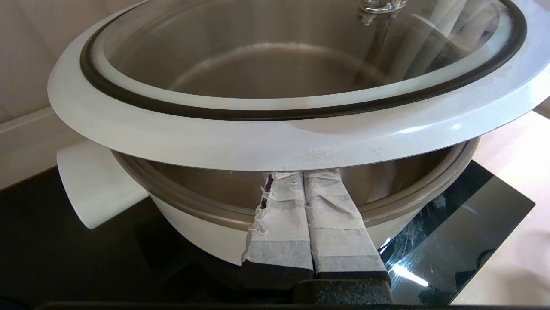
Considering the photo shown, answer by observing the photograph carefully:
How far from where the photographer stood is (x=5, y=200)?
11.80 inches

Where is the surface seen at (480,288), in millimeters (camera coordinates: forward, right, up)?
(241, 179, -112)

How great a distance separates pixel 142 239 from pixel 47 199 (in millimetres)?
127

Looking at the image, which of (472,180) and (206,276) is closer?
(206,276)

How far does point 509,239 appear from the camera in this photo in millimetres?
266

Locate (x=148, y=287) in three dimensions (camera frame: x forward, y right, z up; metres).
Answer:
(0.243, -0.112, -0.112)

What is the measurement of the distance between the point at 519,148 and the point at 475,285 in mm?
190

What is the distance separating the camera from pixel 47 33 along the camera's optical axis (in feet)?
1.00

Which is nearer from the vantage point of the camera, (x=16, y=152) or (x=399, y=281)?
(x=399, y=281)

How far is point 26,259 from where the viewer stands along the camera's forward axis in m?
0.26

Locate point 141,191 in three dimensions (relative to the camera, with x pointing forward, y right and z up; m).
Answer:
(0.202, -0.098, -0.024)

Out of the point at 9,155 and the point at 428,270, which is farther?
the point at 9,155

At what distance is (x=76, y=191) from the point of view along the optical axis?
187 mm

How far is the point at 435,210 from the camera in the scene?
285mm

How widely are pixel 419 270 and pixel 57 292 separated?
0.32 m

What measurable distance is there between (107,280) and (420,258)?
28.5 centimetres

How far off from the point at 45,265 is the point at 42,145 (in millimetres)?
161

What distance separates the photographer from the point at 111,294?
23.9cm

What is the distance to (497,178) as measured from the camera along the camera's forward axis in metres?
0.31

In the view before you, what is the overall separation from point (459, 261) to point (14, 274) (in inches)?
15.89

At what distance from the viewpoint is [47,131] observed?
0.34 meters
